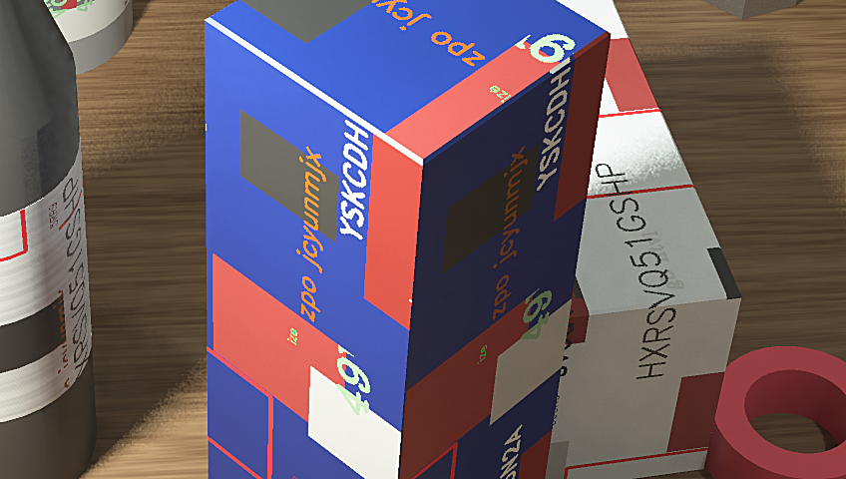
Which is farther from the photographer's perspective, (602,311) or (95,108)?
(95,108)

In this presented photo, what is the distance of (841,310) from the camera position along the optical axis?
737 mm

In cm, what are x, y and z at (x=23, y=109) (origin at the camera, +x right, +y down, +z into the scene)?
(-9.6, -3.1, 56.6)

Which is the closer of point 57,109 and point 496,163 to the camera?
point 496,163

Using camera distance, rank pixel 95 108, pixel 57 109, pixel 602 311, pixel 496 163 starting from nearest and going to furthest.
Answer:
pixel 496 163 < pixel 57 109 < pixel 602 311 < pixel 95 108

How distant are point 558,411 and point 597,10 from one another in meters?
0.135

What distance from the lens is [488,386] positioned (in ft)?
1.856

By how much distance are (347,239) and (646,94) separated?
0.198 m

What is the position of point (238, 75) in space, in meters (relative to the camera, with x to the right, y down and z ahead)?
(-0.040, -0.036, 0.514)

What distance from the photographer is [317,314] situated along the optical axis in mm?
541

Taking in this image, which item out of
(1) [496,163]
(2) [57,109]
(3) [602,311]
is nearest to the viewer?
(1) [496,163]

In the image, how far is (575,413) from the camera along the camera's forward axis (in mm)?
655

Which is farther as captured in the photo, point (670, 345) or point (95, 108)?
point (95, 108)

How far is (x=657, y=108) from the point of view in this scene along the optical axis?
68.7 centimetres

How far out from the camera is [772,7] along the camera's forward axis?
83.9 cm

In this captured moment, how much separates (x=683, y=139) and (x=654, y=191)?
0.131m

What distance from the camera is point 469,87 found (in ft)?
1.642

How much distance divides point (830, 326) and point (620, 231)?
0.113 meters

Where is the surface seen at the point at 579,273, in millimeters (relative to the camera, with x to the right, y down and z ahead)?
(42, 9, 637)

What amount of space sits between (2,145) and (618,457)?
208mm

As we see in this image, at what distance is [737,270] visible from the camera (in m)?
0.747

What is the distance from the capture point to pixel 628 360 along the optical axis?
64.4 cm

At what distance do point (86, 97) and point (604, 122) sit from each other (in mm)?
196
